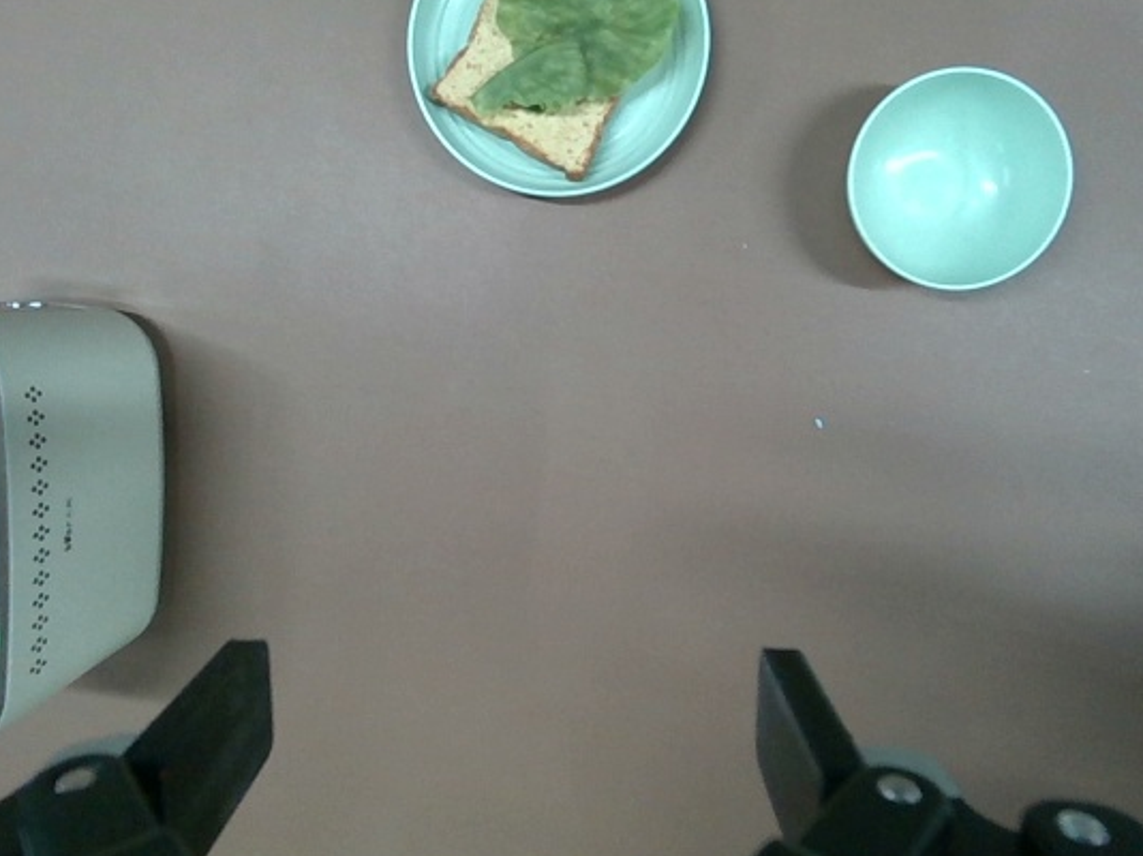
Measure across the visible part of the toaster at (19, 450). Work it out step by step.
Physical span ≈ 24.2 cm
Edges: (19, 302), (19, 715)
Apparent span = 715 - 302 = 413 px
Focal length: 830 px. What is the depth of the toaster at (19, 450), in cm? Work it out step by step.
Distance = focal length × physical span / apparent span = 830 × 24.2 / 413 = 48.6 cm
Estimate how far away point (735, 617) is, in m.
0.593
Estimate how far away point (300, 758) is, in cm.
62.4
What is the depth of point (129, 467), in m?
0.550
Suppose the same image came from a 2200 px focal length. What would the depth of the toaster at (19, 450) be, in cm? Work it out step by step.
Distance = focal length × physical span / apparent span = 2200 × 24.2 / 413 = 128.9 cm
